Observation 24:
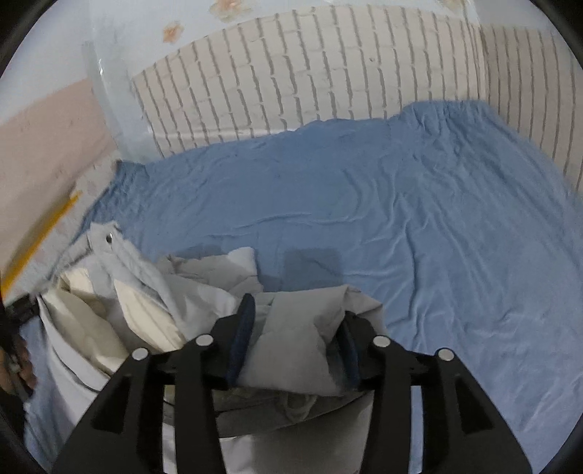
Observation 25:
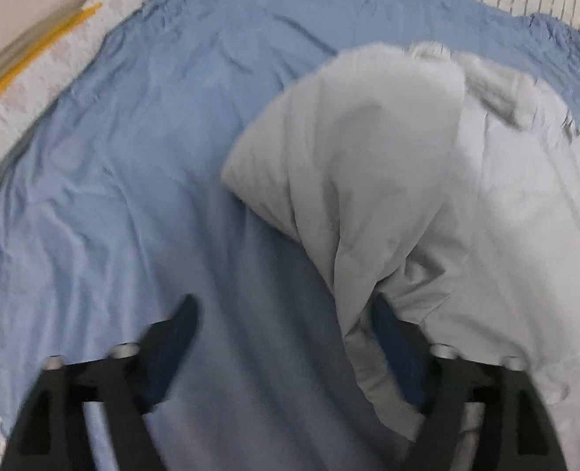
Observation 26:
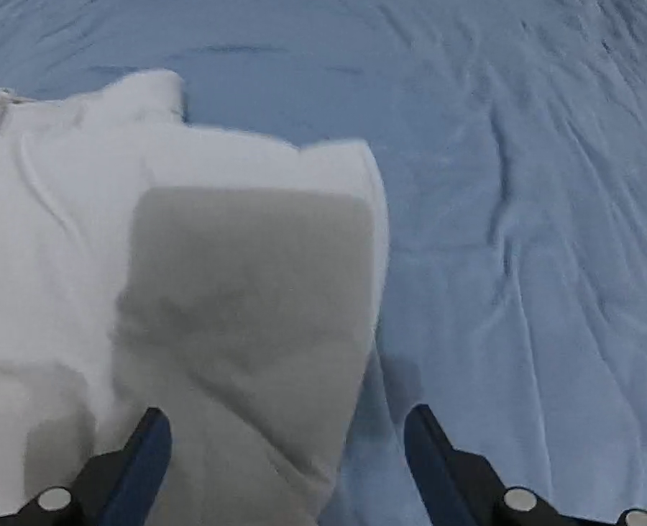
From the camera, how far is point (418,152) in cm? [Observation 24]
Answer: approximately 59.7 centimeters
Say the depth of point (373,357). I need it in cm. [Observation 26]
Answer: approximately 24.4 centimeters
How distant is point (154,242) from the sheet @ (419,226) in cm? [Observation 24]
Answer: approximately 65.1 centimeters
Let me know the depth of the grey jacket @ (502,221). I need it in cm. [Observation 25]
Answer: approximately 13.8 centimeters
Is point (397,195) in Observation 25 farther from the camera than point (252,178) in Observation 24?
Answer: no
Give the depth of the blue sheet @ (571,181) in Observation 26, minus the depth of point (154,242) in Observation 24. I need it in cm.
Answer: -19.9 centimeters
